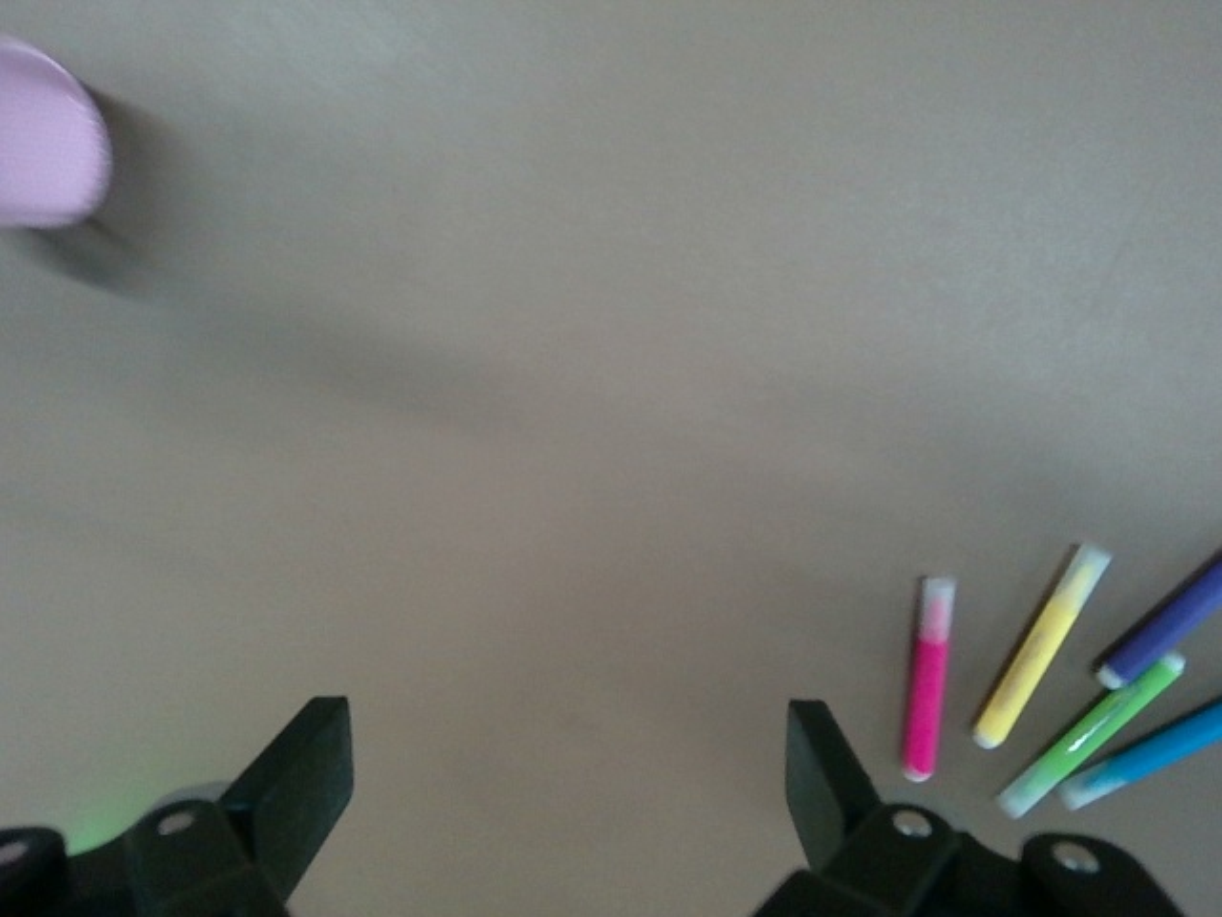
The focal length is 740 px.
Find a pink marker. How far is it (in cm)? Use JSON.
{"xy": [930, 650], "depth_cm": 41.2}
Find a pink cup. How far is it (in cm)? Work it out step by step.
Location: (52, 128)
Opposite edges: (55, 63), (55, 226)
Span in the image = 226 - 63 = 163 px
Actual span: about 7.2 cm
Distance from the camera = focal length * actual span / span in the image = 740 * 7.2 / 163 = 32.7 cm
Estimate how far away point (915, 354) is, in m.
0.370
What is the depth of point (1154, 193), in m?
0.340
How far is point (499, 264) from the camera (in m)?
0.366
